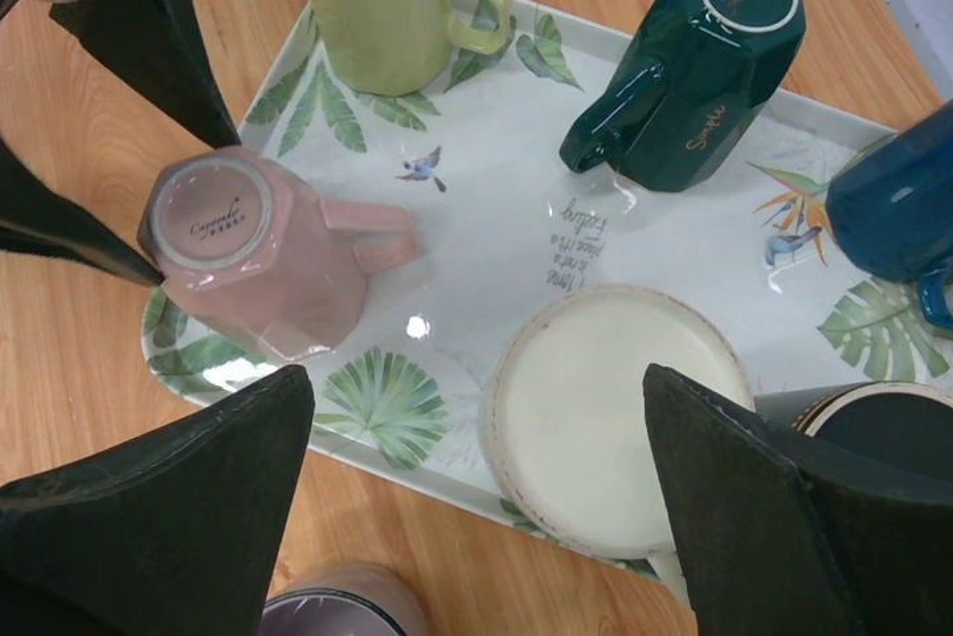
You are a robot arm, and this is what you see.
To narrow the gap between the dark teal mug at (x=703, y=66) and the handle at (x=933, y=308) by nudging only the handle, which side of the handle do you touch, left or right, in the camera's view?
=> right
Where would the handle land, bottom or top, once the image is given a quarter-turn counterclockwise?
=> top
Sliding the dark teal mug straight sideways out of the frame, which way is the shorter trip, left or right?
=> right
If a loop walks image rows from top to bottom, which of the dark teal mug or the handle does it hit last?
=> the handle
